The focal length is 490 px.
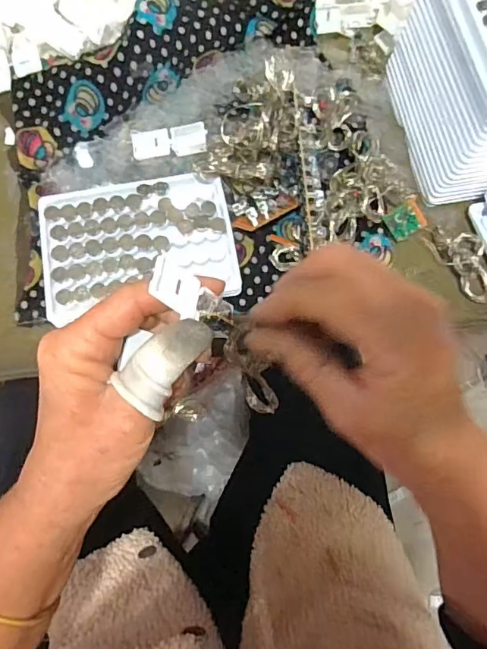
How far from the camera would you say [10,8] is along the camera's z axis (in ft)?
1.230

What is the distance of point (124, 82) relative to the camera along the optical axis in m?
0.352

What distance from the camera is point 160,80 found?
0.366 metres

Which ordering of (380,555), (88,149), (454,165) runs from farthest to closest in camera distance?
(380,555) → (88,149) → (454,165)

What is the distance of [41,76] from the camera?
1.186 ft

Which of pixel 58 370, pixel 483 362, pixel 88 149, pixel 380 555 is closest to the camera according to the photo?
pixel 58 370

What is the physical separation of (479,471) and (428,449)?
0.039 metres

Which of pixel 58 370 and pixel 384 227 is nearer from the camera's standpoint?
pixel 58 370

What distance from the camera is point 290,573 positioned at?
387 millimetres

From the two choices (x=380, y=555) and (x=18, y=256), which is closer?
(x=18, y=256)

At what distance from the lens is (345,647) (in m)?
0.344

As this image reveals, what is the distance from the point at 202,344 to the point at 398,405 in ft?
0.299

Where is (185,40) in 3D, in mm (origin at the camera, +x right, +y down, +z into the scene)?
(-43, -209, 361)

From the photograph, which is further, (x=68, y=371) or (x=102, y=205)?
(x=102, y=205)

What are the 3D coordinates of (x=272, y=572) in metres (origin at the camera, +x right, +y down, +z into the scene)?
(0.022, 0.190, 0.375)

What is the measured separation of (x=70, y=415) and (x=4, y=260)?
0.184 m

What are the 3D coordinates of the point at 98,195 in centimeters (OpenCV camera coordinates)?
(-10.2, -9.1, 34.7)

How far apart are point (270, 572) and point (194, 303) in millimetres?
241

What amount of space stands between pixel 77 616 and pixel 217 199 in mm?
353

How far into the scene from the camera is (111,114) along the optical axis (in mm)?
362

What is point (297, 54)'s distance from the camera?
0.399 meters

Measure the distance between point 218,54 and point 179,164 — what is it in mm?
96

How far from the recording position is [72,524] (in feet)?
0.771
